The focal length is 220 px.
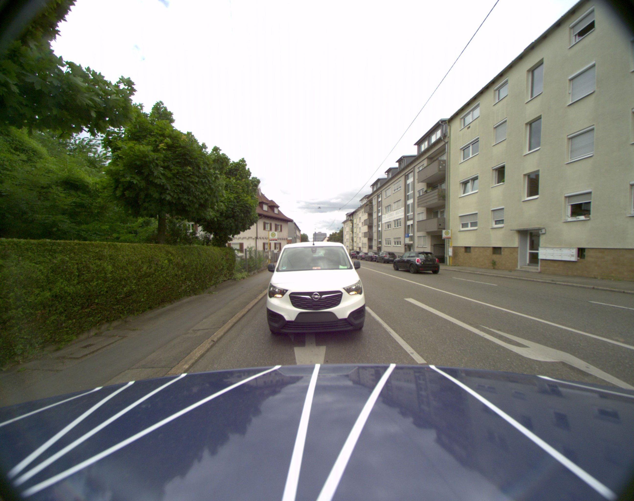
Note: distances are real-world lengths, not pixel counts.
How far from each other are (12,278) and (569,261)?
1837cm

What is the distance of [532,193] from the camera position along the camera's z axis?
14.2 meters

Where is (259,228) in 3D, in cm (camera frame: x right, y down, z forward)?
(-783, -327, 2953)

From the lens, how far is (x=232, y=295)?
826 cm

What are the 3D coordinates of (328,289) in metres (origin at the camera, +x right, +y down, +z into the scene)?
(0.17, 0.61, 3.71)

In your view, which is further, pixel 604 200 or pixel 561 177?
pixel 561 177

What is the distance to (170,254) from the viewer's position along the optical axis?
597 cm

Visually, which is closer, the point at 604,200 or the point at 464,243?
the point at 604,200

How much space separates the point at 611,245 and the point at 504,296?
684 cm

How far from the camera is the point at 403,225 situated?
3139 cm

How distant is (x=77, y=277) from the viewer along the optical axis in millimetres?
3512

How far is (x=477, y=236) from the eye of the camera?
57.2ft

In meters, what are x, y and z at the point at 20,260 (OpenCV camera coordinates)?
(-3.92, 0.09, 2.93)

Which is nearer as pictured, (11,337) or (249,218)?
(11,337)

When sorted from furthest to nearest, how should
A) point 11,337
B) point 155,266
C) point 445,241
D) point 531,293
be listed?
1. point 445,241
2. point 531,293
3. point 155,266
4. point 11,337

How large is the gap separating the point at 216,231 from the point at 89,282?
20.1ft

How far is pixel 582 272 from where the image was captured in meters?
10.7

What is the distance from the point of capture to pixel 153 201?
5.16 m

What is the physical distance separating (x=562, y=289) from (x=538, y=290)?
58.2 inches

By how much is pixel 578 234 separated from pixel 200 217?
655 inches

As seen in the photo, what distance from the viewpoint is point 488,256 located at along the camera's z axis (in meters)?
16.3

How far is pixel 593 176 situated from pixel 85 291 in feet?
59.5

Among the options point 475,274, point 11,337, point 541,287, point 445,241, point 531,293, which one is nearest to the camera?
point 11,337
